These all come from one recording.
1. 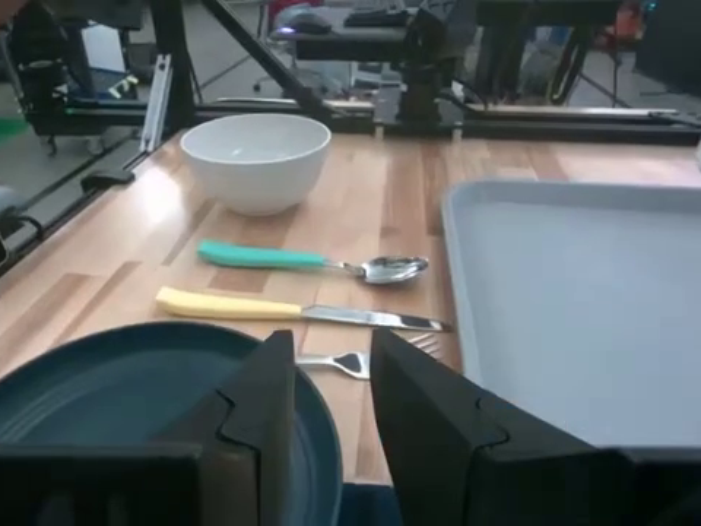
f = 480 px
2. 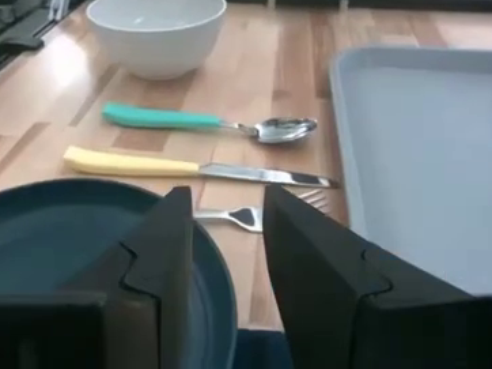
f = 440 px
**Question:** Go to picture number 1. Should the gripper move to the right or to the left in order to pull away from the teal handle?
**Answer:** right

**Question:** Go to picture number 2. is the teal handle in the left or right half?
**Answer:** left

